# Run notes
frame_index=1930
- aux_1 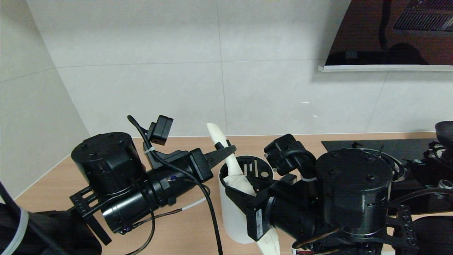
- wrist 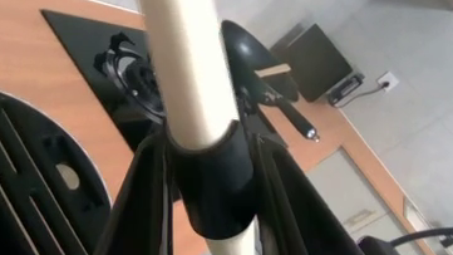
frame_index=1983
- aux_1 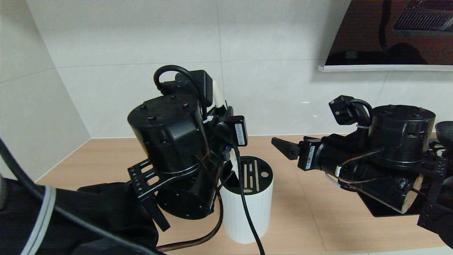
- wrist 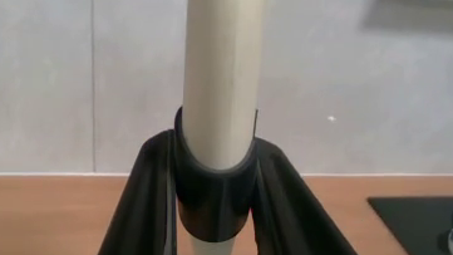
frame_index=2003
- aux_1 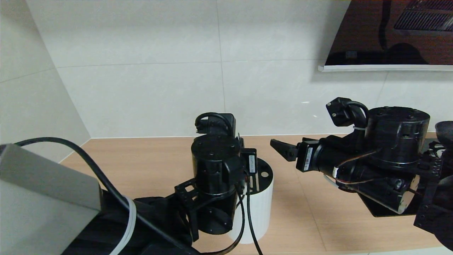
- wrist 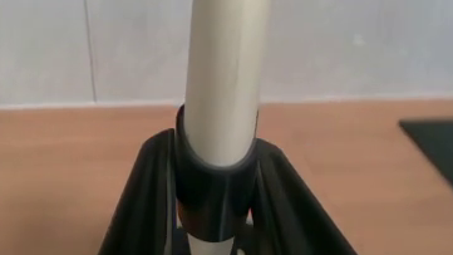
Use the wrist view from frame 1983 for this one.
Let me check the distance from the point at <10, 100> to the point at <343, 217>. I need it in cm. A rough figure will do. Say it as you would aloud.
sixty-one centimetres
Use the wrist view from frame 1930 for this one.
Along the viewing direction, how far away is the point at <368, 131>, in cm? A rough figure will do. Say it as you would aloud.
two hundred sixteen centimetres
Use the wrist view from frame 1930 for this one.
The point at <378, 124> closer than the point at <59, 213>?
no
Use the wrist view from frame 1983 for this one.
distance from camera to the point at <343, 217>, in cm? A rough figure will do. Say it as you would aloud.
seventy-five centimetres
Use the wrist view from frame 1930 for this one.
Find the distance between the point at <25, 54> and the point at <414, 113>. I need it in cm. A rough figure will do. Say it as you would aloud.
one hundred ninety-one centimetres
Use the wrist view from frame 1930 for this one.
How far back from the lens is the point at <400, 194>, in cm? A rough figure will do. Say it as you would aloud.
two hundred two centimetres
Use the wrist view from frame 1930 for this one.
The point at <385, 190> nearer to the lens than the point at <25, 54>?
no
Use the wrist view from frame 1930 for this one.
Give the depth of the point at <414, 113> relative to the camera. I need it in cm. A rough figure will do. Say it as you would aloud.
two hundred eight centimetres
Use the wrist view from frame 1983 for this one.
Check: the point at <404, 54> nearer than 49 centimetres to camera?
no
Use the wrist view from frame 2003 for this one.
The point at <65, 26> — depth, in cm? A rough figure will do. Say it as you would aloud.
sixty centimetres
